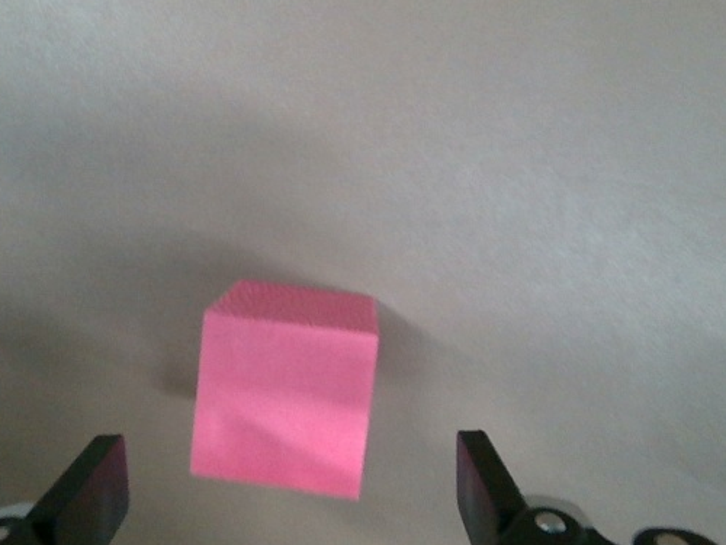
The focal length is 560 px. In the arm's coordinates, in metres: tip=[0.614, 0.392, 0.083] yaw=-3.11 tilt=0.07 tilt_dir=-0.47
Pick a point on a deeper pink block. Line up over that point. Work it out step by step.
Deeper pink block: at (289, 352)
Where the gripper would land: (302, 405)
Gap right in the image ≈ -0.003 m
Gap up in the image ≈ 0.018 m
Image right, in the arm's axes = (cos(yaw), sin(yaw)) = (cos(-3.11), sin(-3.11)) = (-1.000, -0.032)
Image up, in the arm's axes = (-sin(yaw), cos(yaw)) = (0.032, -1.000)
Move = gap right · image right + gap up · image up = -0.003 · (-1.000, -0.032) + 0.018 · (0.032, -1.000) = (0.004, -0.018) m
Target = tip + move = (0.614, 0.392) + (0.004, -0.018) = (0.618, 0.374) m
Length of the move = √(0.004² + (-0.018)²) = 0.018 m
Lined up to begin with (within 0.02 m)? 0.018 < 0.02, so yes
